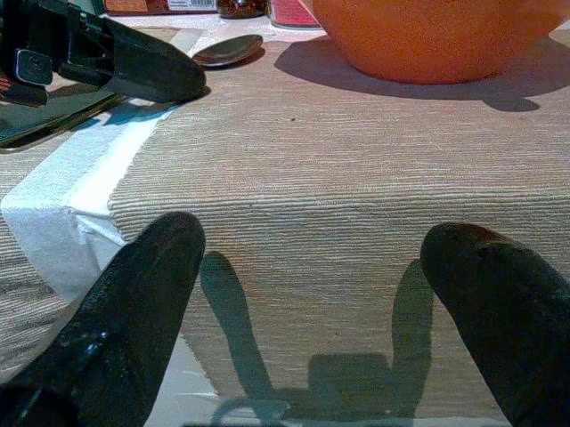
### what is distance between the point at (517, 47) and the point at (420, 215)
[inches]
4.9

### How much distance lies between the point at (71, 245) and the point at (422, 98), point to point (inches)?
6.7

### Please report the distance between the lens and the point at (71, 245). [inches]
5.0

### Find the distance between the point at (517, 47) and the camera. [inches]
7.0

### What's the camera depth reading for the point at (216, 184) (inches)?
5.0

